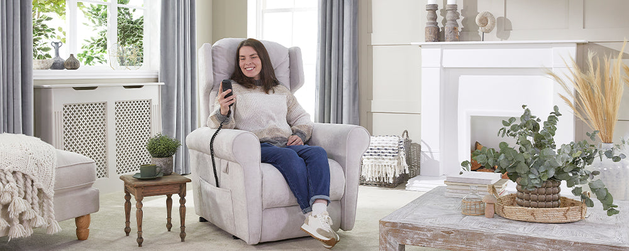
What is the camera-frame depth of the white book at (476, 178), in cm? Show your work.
Edges: (445, 176), (501, 178)
Physical size parallel to the image plane ≈ 23.9 cm
Apparent size = sqrt((501 - 445)^2 + (178 - 176)^2) = 56 px
Focal length ≈ 630 px
Distance = focal length * physical size / apparent size = 630 * 23.9 / 56 = 268.9 cm
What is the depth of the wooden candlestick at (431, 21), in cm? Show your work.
Edges: (432, 0), (431, 42)
Physical size parallel to the image plane ≈ 30.4 cm
Apparent size = sqrt((432 - 431)^2 + (42 - 0)^2) = 42 px
Distance = focal length * physical size / apparent size = 630 * 30.4 / 42 = 456.0 cm
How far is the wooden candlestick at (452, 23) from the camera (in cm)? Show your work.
Edges: (452, 0), (451, 41)
Physical size parallel to the image plane ≈ 30.3 cm
Apparent size = sqrt((452 - 451)^2 + (41 - 0)^2) = 41 px
Distance = focal length * physical size / apparent size = 630 * 30.3 / 41 = 465.6 cm
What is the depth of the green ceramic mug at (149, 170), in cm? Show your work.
Edges: (139, 170), (161, 170)
Physical size parallel to the image plane ≈ 10.4 cm
Apparent size = 161 - 139 = 22 px
Distance = focal length * physical size / apparent size = 630 * 10.4 / 22 = 297.8 cm
